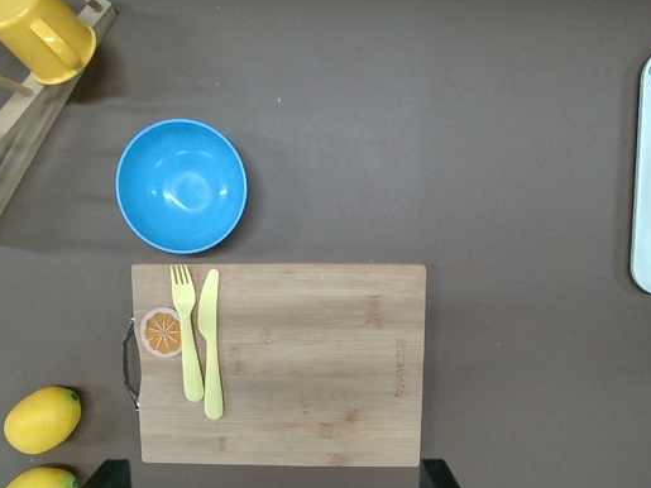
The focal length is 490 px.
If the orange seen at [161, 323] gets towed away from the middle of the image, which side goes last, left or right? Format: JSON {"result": "right"}
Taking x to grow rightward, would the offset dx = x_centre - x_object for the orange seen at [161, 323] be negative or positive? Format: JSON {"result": "positive"}
